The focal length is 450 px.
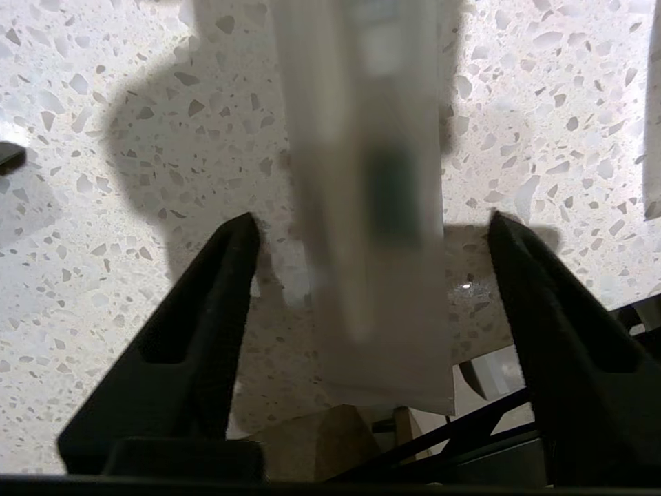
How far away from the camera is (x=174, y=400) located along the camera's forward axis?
7.0 cm

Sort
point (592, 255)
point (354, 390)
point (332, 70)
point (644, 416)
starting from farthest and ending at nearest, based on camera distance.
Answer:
point (354, 390) > point (592, 255) > point (332, 70) > point (644, 416)

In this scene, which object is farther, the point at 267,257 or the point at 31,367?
the point at 31,367

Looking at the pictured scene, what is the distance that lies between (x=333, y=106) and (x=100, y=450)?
8.2cm

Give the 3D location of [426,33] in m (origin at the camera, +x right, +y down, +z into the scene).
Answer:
(0.022, -0.049, 0.102)

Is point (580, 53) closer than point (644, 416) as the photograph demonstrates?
No

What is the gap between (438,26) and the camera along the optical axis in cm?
10.5

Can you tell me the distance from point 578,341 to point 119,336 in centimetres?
13.1

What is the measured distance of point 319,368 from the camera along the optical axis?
0.148m

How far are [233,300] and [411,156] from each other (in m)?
0.055

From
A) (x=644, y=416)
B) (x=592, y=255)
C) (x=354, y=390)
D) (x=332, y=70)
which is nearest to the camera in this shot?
(x=644, y=416)

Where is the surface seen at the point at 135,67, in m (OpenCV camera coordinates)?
(-0.048, -0.045, 0.111)

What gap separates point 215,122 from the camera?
0.116 metres

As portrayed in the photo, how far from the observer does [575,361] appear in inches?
2.99

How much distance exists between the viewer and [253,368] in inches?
5.86

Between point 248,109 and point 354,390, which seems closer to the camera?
point 248,109

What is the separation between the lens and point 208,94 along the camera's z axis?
0.371 feet

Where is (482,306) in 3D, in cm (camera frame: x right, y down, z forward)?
(4.7, 1.8, 13.6)

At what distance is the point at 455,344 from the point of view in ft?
0.467

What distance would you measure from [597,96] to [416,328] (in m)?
0.079

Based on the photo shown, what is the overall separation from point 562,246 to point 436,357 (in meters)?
0.051

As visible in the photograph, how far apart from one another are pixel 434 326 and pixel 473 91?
0.069 meters

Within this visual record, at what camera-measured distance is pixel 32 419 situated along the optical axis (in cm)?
16.2
